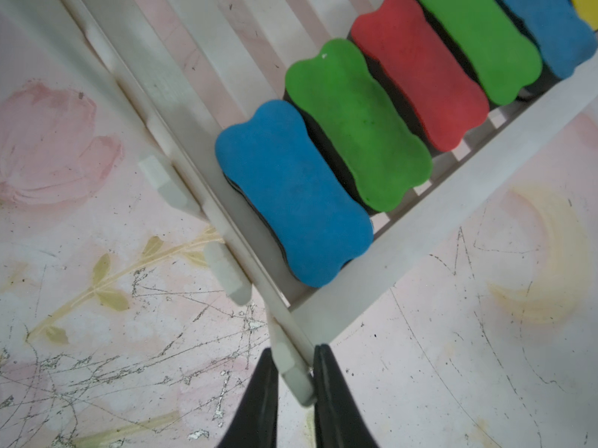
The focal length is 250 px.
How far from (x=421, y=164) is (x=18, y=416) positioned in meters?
0.340

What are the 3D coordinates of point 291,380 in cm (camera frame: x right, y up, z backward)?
(-0.3, -4.7, -8.1)

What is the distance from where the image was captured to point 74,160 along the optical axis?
0.734 ft

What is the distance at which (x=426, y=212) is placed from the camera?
11.8 cm

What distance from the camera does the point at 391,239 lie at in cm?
11.4

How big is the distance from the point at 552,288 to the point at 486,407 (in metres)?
0.148

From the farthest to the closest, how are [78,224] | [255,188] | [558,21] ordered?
[78,224]
[558,21]
[255,188]

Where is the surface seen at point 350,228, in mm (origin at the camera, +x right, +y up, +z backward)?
(19, -1, -97)

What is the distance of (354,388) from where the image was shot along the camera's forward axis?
24.9 centimetres

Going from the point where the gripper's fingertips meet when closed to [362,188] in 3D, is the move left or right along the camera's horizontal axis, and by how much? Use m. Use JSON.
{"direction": "right", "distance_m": 0.026}

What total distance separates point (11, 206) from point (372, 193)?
29.9 cm

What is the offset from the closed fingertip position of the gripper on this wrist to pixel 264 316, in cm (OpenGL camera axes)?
(-3.2, -3.3, -14.4)

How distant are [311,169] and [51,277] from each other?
25.5cm

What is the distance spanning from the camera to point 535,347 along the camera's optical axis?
28.5 centimetres

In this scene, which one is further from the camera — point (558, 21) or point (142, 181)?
point (142, 181)

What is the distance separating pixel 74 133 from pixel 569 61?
352mm

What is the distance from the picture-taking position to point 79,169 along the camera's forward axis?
0.224 meters

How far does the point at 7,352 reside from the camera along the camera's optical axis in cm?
20.5

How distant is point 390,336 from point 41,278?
0.322m

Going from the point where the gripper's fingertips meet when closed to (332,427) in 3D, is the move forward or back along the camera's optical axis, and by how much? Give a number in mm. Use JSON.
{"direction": "back", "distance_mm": 35}

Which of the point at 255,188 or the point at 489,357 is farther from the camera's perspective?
the point at 489,357

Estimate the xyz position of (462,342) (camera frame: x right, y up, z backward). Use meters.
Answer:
(0.173, -0.117, -0.271)

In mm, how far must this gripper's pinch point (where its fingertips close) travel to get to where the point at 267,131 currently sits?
83

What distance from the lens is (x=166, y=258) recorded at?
0.230 m

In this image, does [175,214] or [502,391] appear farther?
[502,391]

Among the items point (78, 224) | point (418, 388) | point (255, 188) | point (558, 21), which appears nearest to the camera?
point (255, 188)

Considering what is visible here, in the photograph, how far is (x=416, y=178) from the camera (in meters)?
0.103
